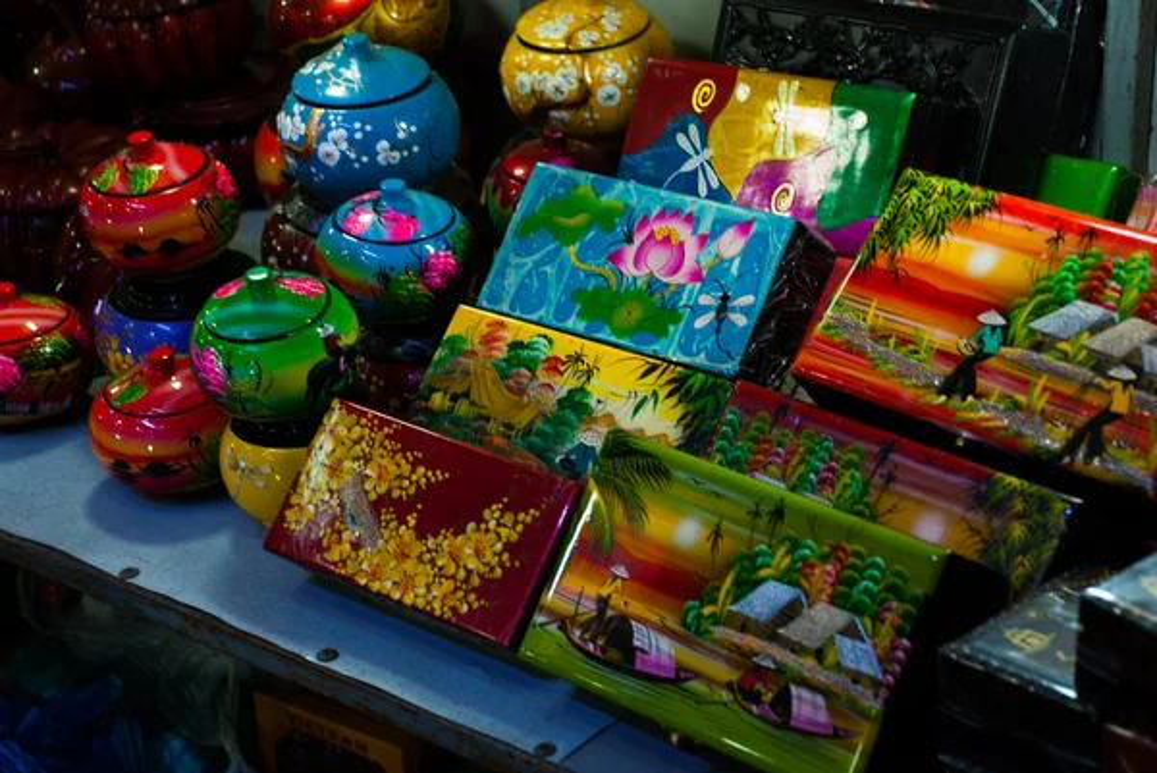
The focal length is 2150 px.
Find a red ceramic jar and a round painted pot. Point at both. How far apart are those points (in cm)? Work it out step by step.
Red ceramic jar: at (159, 207), depth: about 129.5 cm
Round painted pot: at (367, 120), depth: about 129.6 cm
Offset in the image plane: about 13.6 cm
Depth offset = 129.6 - 129.5 = 0.1 cm
Total distance = sqrt(offset in the image plane^2 + depth offset^2) = sqrt(13.6^2 + 0.1^2) = 13.6 cm
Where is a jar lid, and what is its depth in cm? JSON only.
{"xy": [359, 76], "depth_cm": 130.2}
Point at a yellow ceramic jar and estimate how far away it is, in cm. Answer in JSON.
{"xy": [259, 471], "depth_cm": 124.1}
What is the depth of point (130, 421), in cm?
127.2
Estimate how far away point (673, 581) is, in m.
1.079
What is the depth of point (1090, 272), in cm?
108.0
